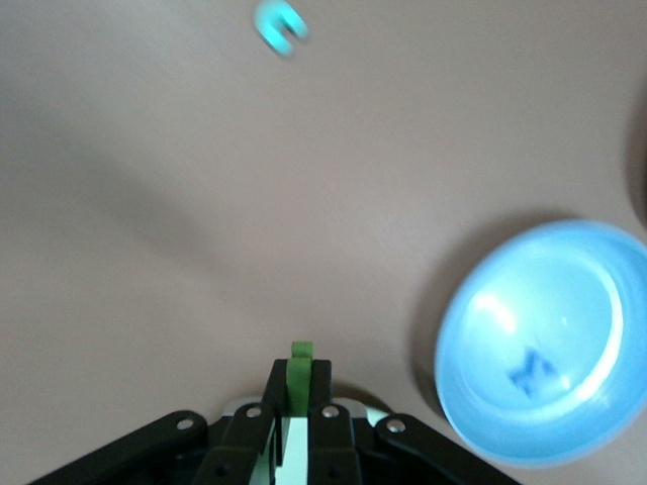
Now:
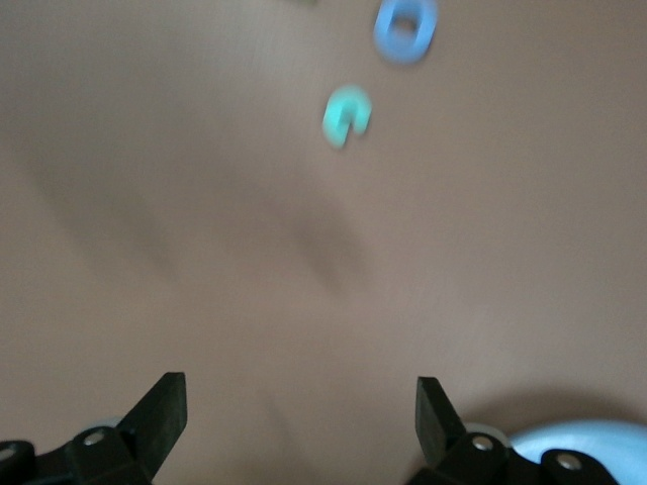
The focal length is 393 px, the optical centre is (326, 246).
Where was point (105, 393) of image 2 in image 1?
[157, 367]
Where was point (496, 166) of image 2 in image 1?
[427, 83]
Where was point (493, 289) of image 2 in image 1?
[448, 186]
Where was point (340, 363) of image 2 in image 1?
[344, 280]
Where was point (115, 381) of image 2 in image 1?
[163, 355]
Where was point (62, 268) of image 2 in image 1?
[80, 276]
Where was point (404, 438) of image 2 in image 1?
[409, 321]
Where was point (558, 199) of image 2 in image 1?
[480, 99]
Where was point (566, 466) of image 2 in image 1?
on the gripper
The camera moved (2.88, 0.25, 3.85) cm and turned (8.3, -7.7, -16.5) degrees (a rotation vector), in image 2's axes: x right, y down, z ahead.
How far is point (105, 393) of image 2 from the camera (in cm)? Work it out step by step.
Same point in image 1: (157, 367)
Lens distortion: small
With the camera's turn undone = (157, 367) rotated by (-8.3, 7.7, 16.5) degrees = (175, 377)
Shift in x = 175 - 105 = 70 px
Pixels from centre = 175 - 326 = -151 px
Depth = (focal length * move right - pixels from centre * move ahead) / shift = (393 * 2.88 - (-151) * 3.85) / 70 = (1131.84 - (-581.35)) / 70 = 1713.19 / 70 = 24.5 cm
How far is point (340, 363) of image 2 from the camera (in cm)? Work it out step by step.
Same point in image 1: (344, 280)
Lens distortion: small
With the camera's turn undone = (344, 280) rotated by (-8.3, 7.7, 16.5) degrees = (379, 350)
Shift in x = 379 - 340 = 39 px
Pixels from centre = 379 - 326 = 53 px
Depth = (focal length * move right - pixels from centre * move ahead) / shift = (393 * 2.88 - 53 * 3.85) / 39 = (1131.84 - 204.05) / 39 = 927.79 / 39 = 23.8 cm
